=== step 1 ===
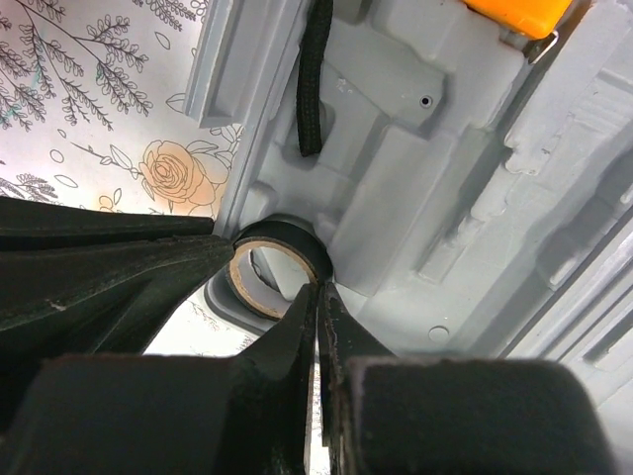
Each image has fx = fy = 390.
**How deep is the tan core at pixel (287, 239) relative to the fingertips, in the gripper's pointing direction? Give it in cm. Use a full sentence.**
Only counting the approach direction, the tan core at pixel (287, 239) is forward of the fingertip plane by 1.0 centimetres.

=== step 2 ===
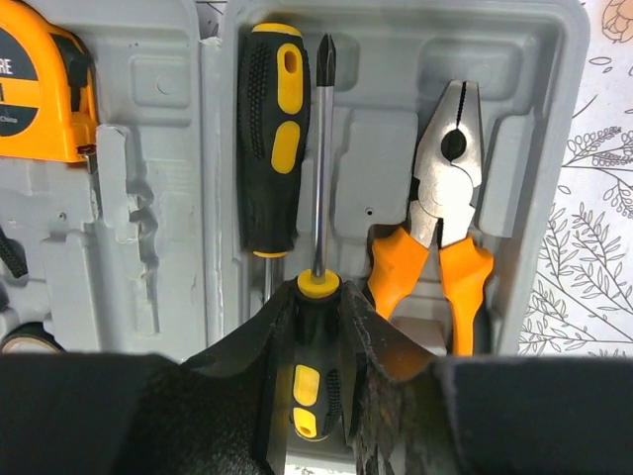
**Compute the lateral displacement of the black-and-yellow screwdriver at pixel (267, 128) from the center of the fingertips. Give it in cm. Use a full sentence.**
The side-to-side move that centers the gripper on the black-and-yellow screwdriver at pixel (267, 128) is 1.7 centimetres left.

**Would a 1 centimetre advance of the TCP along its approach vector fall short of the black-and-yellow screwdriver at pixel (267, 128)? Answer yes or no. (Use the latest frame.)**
yes

